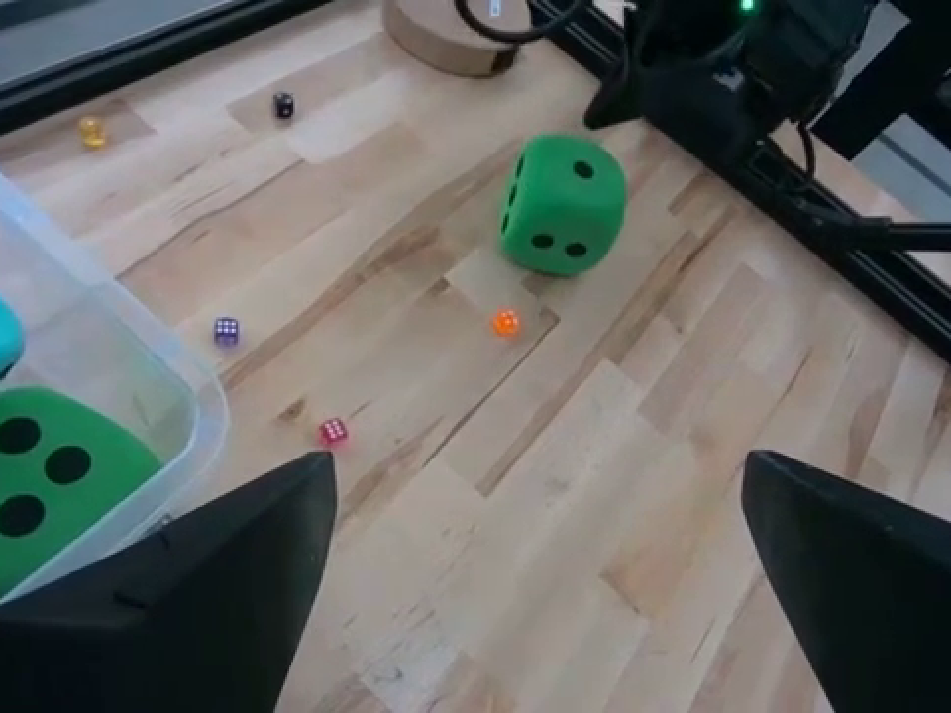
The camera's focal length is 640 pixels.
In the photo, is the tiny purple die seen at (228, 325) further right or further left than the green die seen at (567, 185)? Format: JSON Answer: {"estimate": "left"}
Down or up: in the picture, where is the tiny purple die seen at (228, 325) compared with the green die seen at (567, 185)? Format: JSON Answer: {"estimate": "down"}
